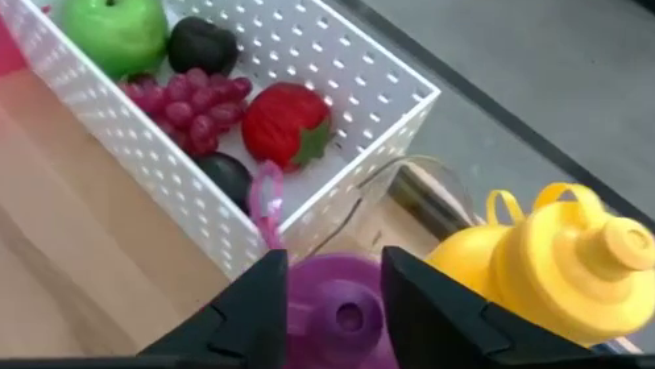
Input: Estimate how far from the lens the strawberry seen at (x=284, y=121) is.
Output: Approximately 30.1 cm.
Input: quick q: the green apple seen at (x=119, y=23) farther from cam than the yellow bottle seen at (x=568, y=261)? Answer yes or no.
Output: Yes.
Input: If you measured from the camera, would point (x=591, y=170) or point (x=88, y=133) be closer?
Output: Point (x=88, y=133).
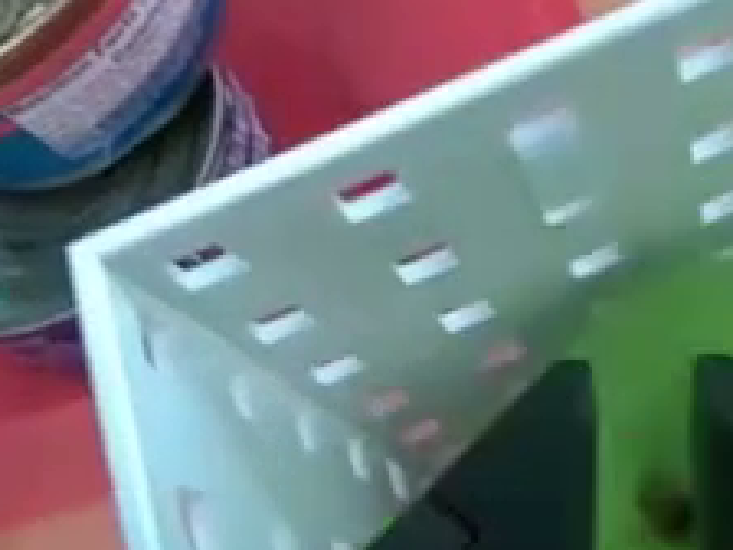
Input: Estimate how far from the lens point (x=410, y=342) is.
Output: Approximately 14.9 cm.
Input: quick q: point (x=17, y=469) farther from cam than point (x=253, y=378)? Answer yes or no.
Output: Yes.
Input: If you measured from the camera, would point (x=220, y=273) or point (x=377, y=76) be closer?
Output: Point (x=220, y=273).
